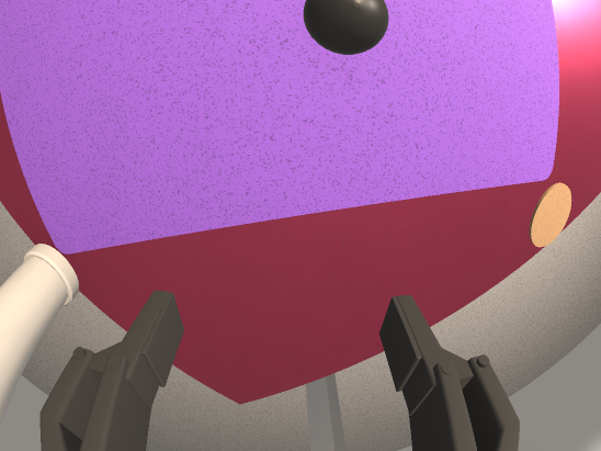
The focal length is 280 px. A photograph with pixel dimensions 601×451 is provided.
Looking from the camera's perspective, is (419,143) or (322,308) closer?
(419,143)

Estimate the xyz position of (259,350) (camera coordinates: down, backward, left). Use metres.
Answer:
(0.165, -0.337, 0.053)

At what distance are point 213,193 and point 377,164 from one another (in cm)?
14.4

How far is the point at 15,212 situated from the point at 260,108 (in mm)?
334

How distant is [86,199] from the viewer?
22.0 centimetres

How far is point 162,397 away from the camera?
1783 millimetres

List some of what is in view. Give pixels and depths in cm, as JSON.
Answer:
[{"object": "coaster", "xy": [551, 215], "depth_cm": 26.5}, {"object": "ball", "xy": [346, 15], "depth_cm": 12.6}]

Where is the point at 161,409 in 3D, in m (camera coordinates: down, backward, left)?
(1.694, -1.915, 1.244)

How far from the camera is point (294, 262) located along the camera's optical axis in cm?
27.1

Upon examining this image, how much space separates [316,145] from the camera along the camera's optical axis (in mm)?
217

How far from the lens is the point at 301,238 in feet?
0.85

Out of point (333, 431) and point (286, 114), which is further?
point (333, 431)

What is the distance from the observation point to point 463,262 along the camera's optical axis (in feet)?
0.95

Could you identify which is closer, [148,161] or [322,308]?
[148,161]

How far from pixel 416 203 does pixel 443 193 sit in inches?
1.22

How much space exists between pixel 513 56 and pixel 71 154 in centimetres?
44.0

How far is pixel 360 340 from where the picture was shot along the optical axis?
0.34 m

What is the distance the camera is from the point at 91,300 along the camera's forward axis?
0.935 ft
